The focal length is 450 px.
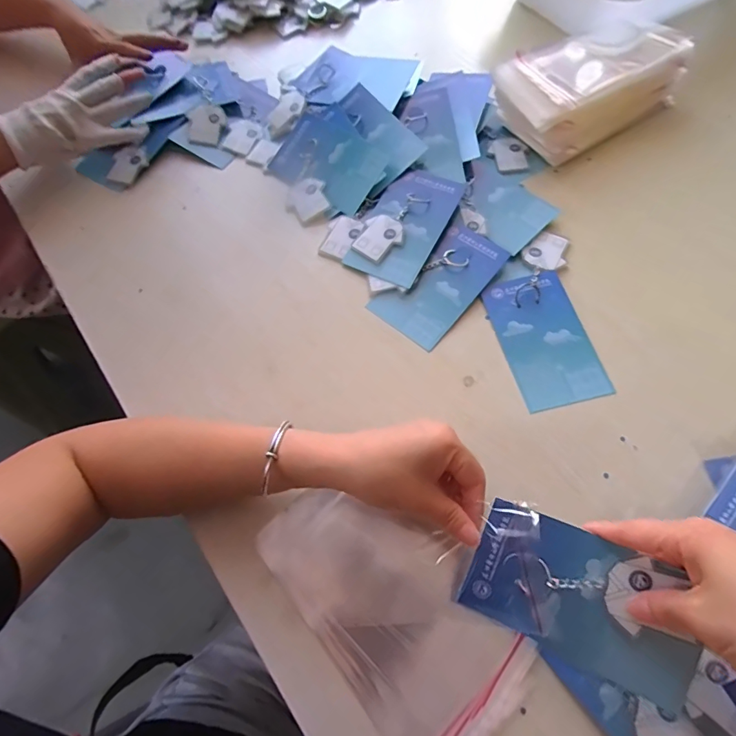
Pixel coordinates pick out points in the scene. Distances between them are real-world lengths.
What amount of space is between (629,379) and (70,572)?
3.844ft

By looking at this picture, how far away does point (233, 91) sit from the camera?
1.936 feet

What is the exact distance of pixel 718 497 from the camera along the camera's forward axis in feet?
1.067

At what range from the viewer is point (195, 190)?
527 mm

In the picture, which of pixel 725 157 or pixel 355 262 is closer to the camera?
pixel 355 262

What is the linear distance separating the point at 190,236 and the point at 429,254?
262 millimetres

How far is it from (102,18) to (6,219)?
37.8 cm

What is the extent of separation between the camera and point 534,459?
373 mm

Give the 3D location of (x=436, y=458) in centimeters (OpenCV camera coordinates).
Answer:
(4.5, 6.0, 29.9)

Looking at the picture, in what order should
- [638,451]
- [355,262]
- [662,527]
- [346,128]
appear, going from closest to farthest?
1. [662,527]
2. [638,451]
3. [355,262]
4. [346,128]

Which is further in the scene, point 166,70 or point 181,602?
point 181,602

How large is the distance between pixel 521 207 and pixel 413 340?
202mm

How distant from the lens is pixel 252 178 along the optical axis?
0.539m

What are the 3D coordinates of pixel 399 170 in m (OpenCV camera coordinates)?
(0.034, -0.216, 0.490)

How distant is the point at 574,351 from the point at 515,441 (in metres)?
0.107

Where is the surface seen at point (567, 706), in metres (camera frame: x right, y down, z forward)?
(0.133, 0.225, 0.298)

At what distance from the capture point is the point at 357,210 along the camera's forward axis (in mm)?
493

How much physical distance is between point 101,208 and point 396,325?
14.94 inches

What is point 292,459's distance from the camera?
1.002 ft

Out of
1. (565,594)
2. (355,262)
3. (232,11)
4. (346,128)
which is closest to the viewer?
(565,594)

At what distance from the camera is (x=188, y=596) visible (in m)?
1.126

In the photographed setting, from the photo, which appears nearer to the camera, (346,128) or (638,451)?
(638,451)

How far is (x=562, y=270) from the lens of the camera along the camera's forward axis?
0.457 metres
